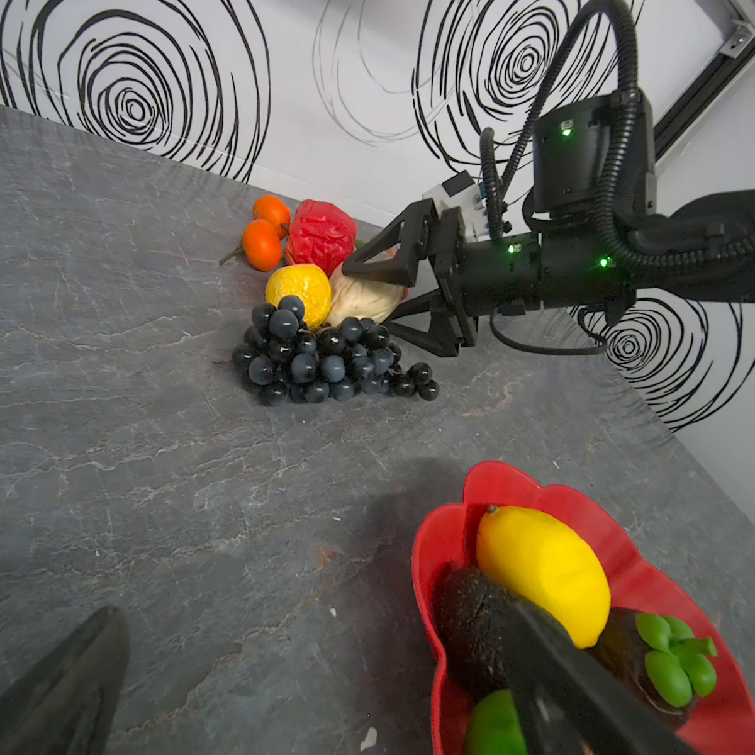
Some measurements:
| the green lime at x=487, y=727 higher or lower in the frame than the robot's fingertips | lower |
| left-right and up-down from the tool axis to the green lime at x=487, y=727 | right 0.069 m / down 0.108 m |
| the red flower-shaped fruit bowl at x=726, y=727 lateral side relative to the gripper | right |
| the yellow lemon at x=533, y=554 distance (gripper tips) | 0.196 m |
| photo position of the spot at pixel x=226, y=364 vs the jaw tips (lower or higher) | higher |
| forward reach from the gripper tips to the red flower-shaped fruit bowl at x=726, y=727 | 0.075 m |
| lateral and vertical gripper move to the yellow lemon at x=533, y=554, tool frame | right 0.123 m / down 0.104 m |
